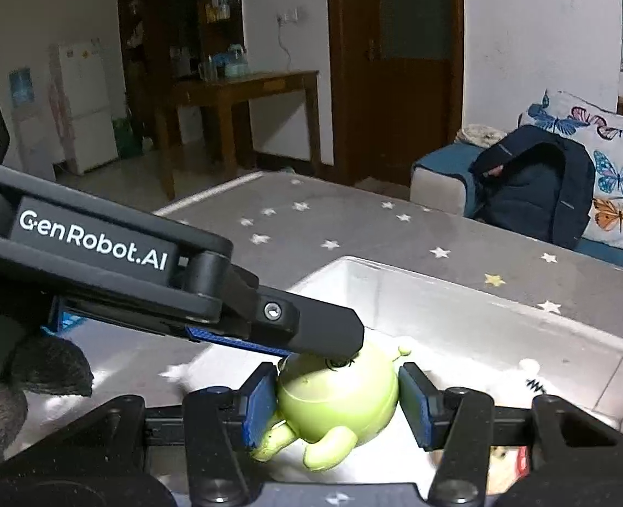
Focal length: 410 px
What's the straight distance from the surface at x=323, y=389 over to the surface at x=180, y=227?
My estimate is 0.073 m.
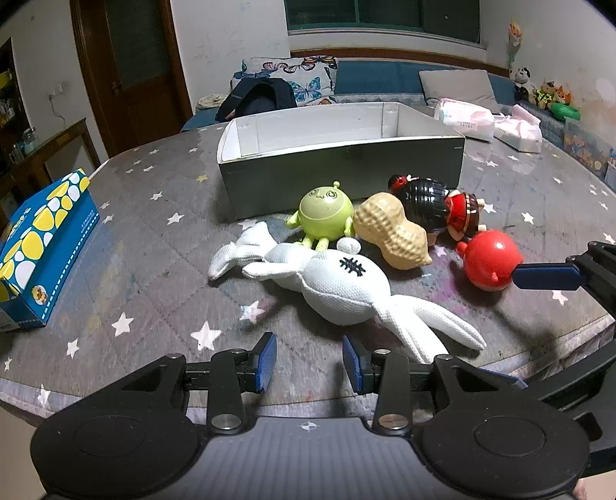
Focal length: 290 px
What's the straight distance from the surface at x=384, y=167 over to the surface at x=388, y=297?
My estimate is 0.178 m.
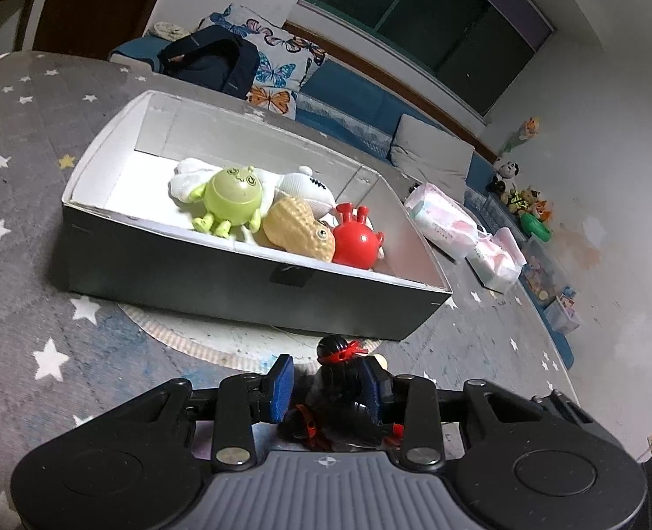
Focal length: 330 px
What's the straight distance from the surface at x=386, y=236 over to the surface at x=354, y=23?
My estimate is 2.516 m.
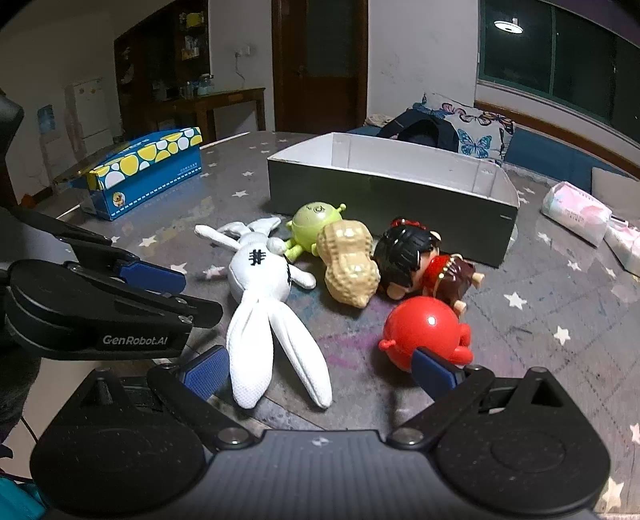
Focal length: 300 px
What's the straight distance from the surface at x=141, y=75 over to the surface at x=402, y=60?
My estimate is 3.632 m.
